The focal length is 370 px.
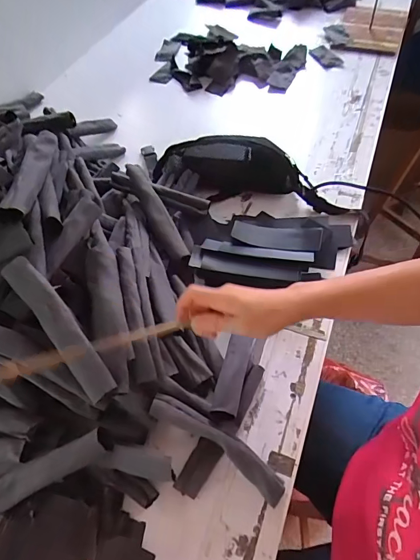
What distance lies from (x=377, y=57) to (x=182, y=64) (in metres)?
0.55

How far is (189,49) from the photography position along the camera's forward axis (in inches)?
39.40

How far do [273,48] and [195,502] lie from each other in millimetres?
1155

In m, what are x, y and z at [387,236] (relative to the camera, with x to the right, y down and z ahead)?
(0.816, -0.198, 1.726)

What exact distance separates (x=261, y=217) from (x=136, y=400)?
16.15 inches

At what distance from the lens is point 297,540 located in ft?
3.46

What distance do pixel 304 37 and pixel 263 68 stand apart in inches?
9.75

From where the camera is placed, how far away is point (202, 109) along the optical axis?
1.12m

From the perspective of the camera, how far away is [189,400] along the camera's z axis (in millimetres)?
481

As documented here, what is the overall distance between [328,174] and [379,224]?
1.03 metres

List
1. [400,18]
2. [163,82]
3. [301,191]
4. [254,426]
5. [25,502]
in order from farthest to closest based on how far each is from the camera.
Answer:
[400,18] > [163,82] > [301,191] > [254,426] > [25,502]

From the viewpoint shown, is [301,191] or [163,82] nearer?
[301,191]

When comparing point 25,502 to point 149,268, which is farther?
point 149,268

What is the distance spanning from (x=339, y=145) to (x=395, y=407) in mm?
577

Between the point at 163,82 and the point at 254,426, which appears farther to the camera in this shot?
the point at 163,82

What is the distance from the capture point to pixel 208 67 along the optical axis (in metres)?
1.02

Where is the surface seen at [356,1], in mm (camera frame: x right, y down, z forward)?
(483, -918, 1236)

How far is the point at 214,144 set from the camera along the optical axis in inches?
28.95

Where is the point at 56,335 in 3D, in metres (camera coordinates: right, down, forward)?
(-0.173, 0.063, 0.422)

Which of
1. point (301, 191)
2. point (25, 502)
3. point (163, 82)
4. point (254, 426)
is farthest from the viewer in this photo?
point (163, 82)

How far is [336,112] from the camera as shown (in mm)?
992

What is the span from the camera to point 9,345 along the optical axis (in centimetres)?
42.9

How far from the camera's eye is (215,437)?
0.45m
